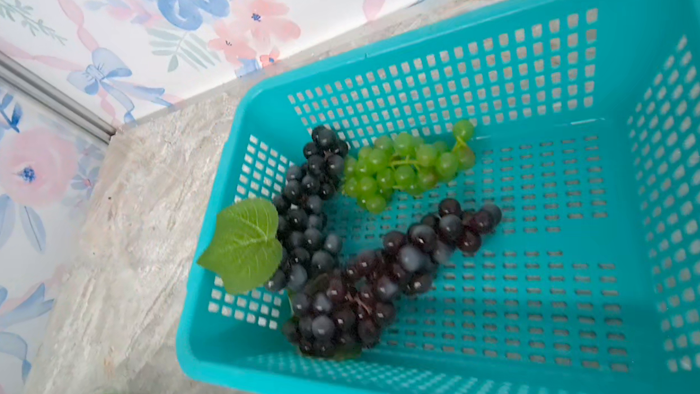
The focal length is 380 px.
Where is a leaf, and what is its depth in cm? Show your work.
Location: (242, 255)
Endpoints: (215, 232), (281, 260)
Size in pixels = √((281 - 215)² + (260 - 232)²) = 72 px
Real size ≈ 5.7 cm
Distance from the camera = focal length × real size / size in pixels = 380 × 5.7 / 72 = 30.1 cm
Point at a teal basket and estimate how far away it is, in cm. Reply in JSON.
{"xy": [641, 311], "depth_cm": 24.7}
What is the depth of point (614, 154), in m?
0.29
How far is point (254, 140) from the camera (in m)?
0.37
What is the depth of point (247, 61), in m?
0.57
